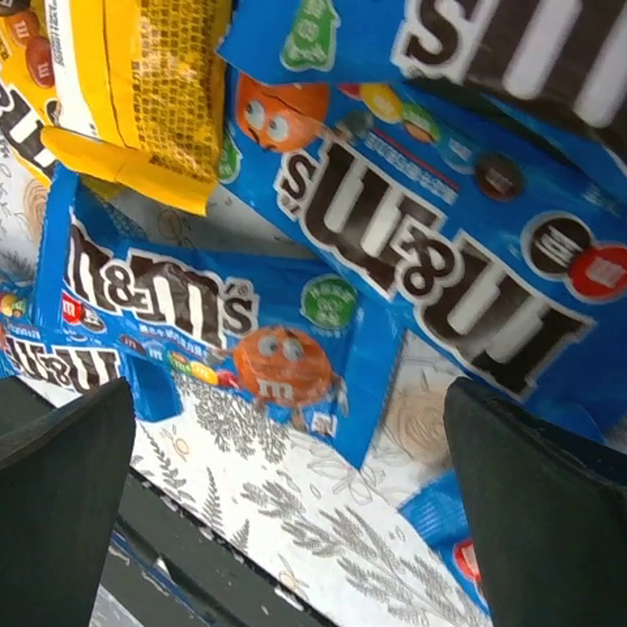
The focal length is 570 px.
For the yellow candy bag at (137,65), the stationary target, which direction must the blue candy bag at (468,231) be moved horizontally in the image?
Left

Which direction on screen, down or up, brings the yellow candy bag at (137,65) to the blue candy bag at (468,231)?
Down

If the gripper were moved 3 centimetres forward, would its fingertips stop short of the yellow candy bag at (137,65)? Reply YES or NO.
YES

